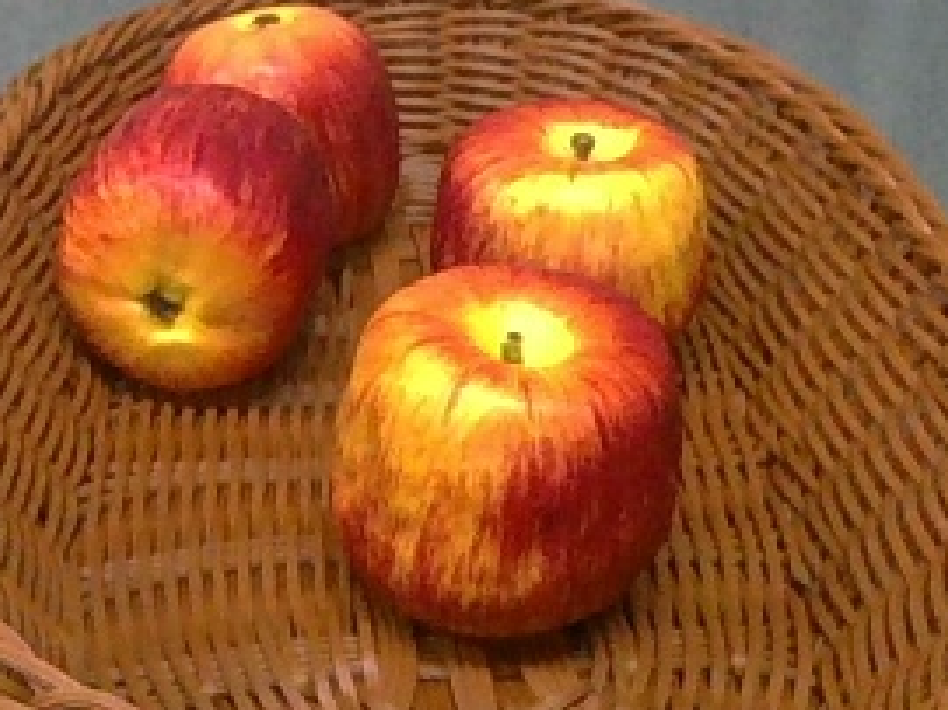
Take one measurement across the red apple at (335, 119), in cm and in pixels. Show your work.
Physical span ≈ 6.6 cm
Edges: (226, 19), (396, 175)
Span in the image = sqrt((396 - 226)^2 + (175 - 19)^2) = 231 px
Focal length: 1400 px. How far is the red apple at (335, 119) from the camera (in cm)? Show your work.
Distance = focal length * physical span / span in the image = 1400 * 6.6 / 231 = 40.0 cm
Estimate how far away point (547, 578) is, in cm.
25.6
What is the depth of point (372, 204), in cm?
39.6
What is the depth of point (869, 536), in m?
0.286
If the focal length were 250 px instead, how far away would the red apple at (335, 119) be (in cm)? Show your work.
Distance = focal length * physical span / span in the image = 250 * 6.6 / 231 = 7.1 cm
